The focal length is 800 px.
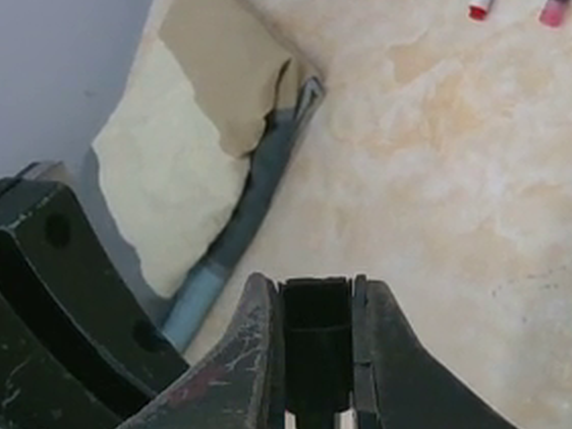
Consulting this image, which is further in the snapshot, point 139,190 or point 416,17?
point 139,190

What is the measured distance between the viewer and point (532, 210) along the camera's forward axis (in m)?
0.364

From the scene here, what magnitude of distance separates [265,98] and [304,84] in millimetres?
29

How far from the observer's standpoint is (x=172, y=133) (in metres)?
0.561

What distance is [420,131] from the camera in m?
0.429

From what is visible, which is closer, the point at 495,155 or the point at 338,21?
the point at 495,155

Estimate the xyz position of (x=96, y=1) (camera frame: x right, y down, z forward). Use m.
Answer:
(-0.169, -0.192, 0.729)

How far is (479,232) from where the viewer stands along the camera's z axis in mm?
383

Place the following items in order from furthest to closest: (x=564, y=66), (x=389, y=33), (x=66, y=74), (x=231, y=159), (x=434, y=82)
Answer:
1. (x=66, y=74)
2. (x=231, y=159)
3. (x=389, y=33)
4. (x=434, y=82)
5. (x=564, y=66)

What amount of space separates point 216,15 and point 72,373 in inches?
16.50

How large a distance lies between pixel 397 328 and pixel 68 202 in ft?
0.296

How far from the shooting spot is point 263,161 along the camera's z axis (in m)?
0.496

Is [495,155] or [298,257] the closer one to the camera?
[495,155]

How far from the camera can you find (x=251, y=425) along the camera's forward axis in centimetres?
8.8

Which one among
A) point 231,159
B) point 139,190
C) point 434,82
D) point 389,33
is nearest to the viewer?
point 434,82

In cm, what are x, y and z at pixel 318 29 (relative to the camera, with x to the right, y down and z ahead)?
(2.2, -12.0, 51.8)

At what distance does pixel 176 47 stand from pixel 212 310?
200mm

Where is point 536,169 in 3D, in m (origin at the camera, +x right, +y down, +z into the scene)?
(0.118, -0.021, 0.368)

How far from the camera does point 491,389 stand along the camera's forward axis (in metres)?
0.356

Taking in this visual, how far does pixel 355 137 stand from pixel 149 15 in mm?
308

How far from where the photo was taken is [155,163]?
56.7 cm

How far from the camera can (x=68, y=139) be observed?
73.2 cm

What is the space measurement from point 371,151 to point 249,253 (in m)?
0.111
